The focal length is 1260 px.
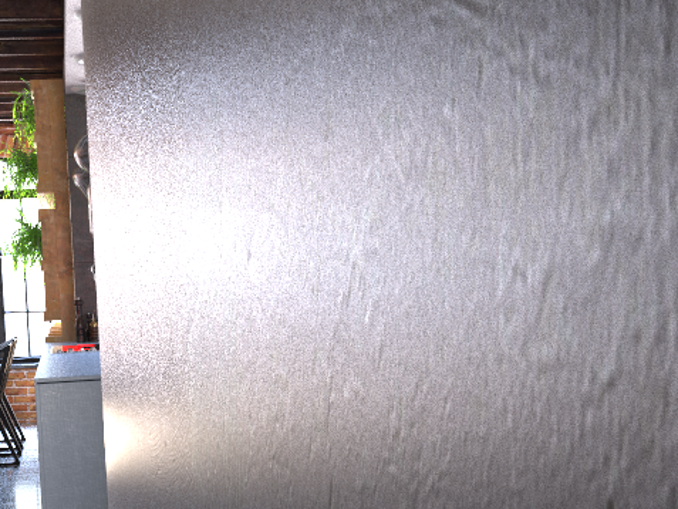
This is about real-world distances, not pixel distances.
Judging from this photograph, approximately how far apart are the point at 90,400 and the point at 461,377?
4968 millimetres

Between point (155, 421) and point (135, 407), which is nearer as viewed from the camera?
point (155, 421)

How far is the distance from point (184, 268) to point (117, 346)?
3.82ft

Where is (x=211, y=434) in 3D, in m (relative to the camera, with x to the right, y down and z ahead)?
(-0.07, 0.10, 0.68)

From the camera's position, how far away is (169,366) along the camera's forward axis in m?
0.94

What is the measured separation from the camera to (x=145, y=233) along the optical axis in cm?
113

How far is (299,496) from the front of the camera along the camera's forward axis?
0.42 metres

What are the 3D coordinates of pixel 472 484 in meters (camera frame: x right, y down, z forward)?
(0.03, 0.04, 0.24)

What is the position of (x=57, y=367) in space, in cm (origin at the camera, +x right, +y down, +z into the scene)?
(-127, 51, 562)

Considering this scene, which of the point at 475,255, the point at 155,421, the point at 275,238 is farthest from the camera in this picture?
the point at 155,421

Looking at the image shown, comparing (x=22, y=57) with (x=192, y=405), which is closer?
(x=192, y=405)

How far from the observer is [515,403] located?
0.21 metres

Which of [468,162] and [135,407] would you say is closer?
[468,162]

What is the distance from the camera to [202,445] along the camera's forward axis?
73 centimetres

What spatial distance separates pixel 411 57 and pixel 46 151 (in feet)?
26.5

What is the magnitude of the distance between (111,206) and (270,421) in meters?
1.41

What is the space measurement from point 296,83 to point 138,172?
81 centimetres

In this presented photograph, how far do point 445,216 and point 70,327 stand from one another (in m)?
8.05

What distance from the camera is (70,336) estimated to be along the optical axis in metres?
8.09

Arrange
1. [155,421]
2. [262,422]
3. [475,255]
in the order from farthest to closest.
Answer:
1. [155,421]
2. [262,422]
3. [475,255]

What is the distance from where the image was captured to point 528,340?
0.21 metres

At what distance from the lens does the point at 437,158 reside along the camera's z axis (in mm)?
254

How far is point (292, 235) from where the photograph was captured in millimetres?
414
